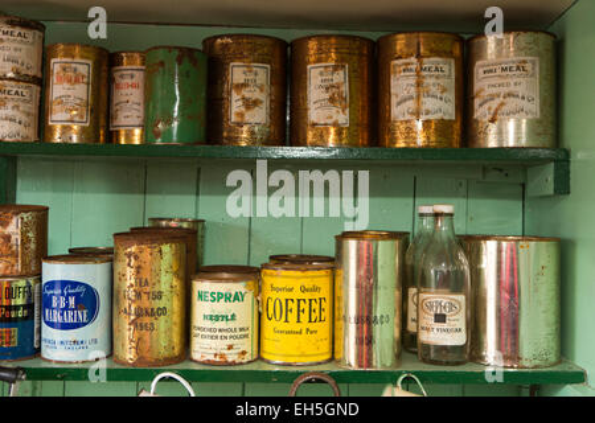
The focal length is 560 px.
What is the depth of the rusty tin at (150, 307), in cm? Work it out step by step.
Endpoints: (146, 231), (145, 367)
True span ≈ 24.1 cm
Span in the image = √((146 - 145)² + (367 - 231)²) = 136 px
Depth = focal length · true span / span in the image = 560 · 24.1 / 136 = 99.2 cm
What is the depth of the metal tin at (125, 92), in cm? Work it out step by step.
Endpoints: (127, 51), (126, 144)
True span ≈ 19.2 cm
Span in the image = √((127 - 126)² + (144 - 51)²) = 93 px
Depth = focal length · true span / span in the image = 560 · 19.2 / 93 = 115.6 cm
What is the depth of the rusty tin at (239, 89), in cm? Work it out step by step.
Endpoints: (244, 33), (244, 145)
True span ≈ 22.4 cm
Span in the image = 145 - 33 = 112 px
Depth = focal length · true span / span in the image = 560 · 22.4 / 112 = 112.0 cm
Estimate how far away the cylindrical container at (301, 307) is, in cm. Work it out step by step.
Endpoints: (296, 264), (296, 365)
True span ≈ 18.4 cm
Span in the image = 365 - 264 = 101 px
Depth = focal length · true span / span in the image = 560 · 18.4 / 101 = 102.0 cm
